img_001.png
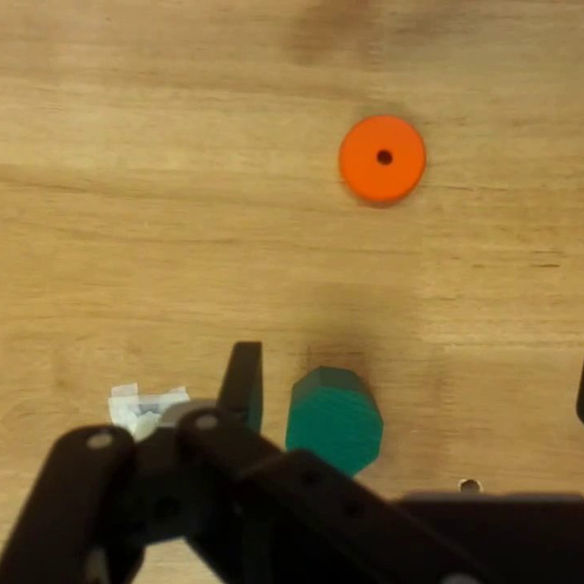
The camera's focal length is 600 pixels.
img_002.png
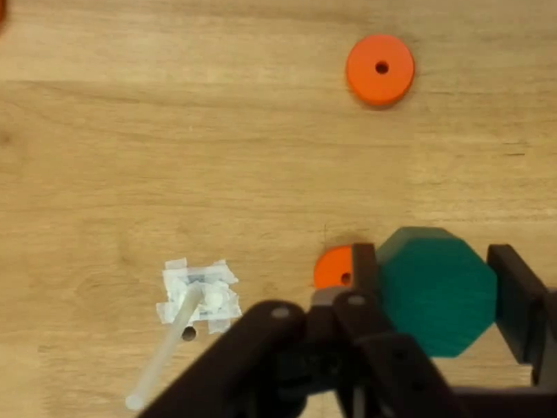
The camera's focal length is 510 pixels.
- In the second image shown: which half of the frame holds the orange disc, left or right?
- Right
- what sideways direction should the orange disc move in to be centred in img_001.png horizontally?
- Left
